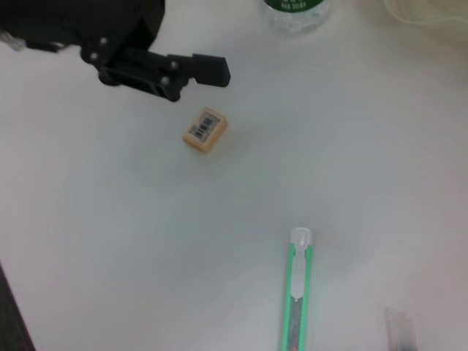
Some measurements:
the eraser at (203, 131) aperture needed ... 23 mm.
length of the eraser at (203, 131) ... 34 mm.
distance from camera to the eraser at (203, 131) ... 342 mm.
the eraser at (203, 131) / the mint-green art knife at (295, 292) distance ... 139 mm.
